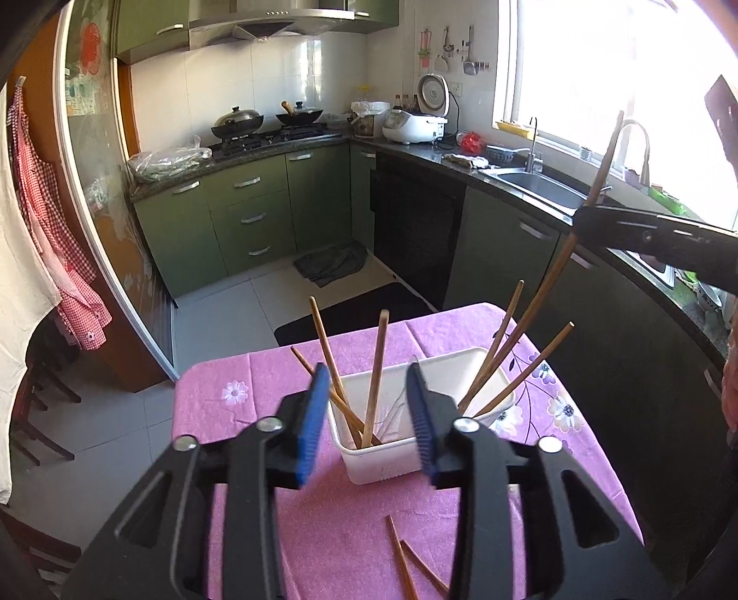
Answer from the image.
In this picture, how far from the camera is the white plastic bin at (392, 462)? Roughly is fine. It's 22 centimetres away.
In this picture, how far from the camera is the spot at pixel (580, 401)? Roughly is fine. It's 77 centimetres away.
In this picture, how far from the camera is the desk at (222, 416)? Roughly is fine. It's 34 centimetres away.
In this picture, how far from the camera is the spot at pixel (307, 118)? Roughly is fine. It's 144 centimetres away.
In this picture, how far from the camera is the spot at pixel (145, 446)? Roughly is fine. It's 86 centimetres away.
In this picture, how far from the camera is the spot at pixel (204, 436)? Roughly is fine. It's 31 centimetres away.
